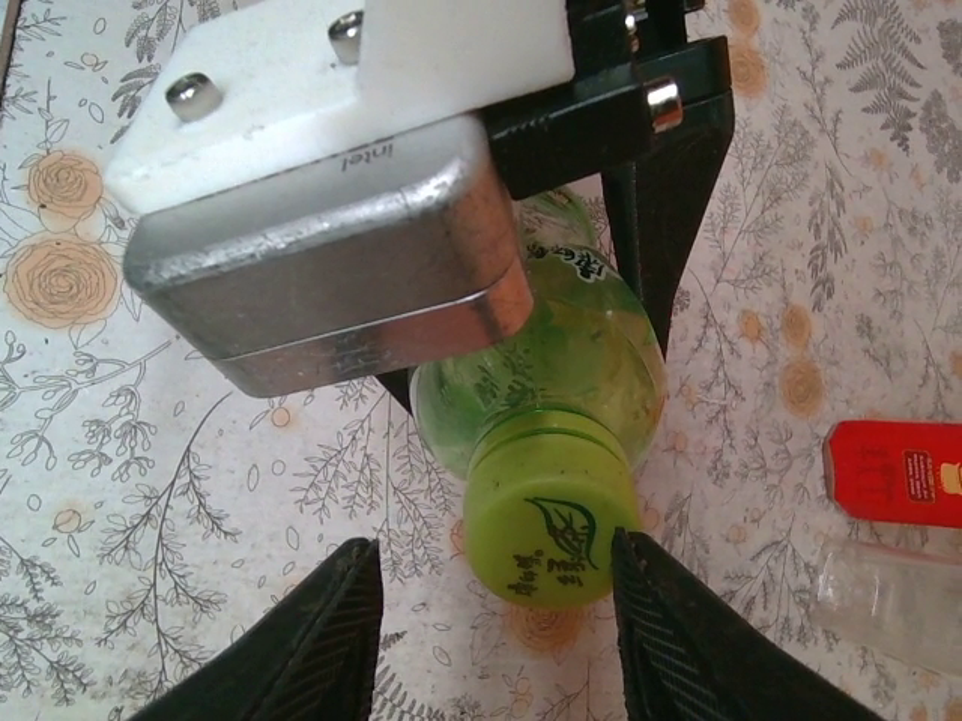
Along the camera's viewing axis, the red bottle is 33.3 cm out.
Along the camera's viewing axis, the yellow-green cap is 8.9 cm out.
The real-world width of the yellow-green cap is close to 2.7 cm.
